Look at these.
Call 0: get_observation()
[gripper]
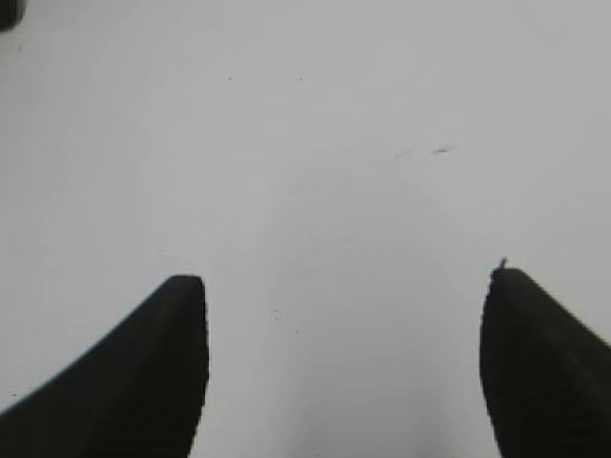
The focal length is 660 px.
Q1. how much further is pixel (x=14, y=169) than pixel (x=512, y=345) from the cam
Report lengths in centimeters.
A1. Around 28.1cm

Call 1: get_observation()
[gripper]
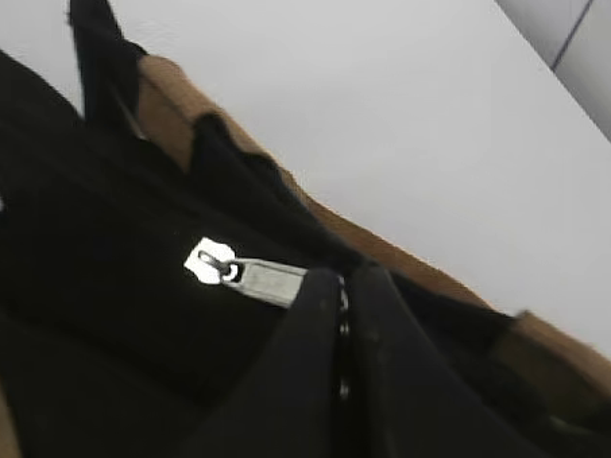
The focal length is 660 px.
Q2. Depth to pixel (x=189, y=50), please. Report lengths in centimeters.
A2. Around 41.6cm

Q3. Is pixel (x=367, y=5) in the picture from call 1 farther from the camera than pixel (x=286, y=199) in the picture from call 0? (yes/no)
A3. Yes

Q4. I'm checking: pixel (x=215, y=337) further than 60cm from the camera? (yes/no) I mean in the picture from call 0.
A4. No

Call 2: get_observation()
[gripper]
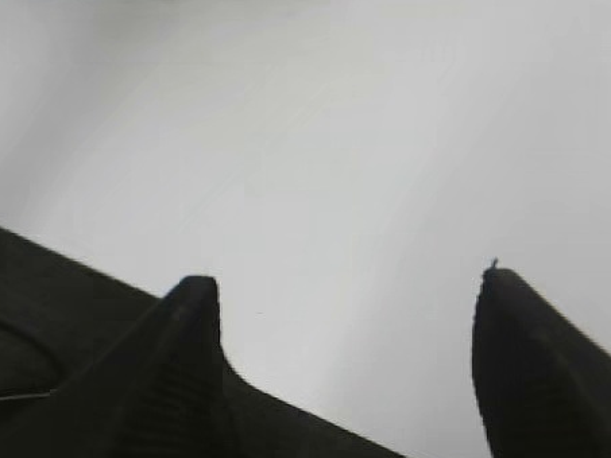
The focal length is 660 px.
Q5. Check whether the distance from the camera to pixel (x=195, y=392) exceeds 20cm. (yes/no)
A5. No

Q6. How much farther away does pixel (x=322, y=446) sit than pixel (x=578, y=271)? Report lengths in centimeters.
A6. Around 74.8cm

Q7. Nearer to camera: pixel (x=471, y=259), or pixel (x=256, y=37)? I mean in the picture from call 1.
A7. Pixel (x=471, y=259)

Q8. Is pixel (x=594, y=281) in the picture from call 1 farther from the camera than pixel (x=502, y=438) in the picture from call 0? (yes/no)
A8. Yes

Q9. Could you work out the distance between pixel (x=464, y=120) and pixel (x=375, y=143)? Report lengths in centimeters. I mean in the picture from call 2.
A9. Around 6.1cm

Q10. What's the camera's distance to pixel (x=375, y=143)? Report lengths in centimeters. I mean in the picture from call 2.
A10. Around 42.9cm

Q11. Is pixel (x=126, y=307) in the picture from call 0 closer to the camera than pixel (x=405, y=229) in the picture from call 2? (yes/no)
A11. Yes

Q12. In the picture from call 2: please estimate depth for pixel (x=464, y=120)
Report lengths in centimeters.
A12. Around 42.9cm

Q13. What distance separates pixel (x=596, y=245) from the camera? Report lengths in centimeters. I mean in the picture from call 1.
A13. Around 35.6cm

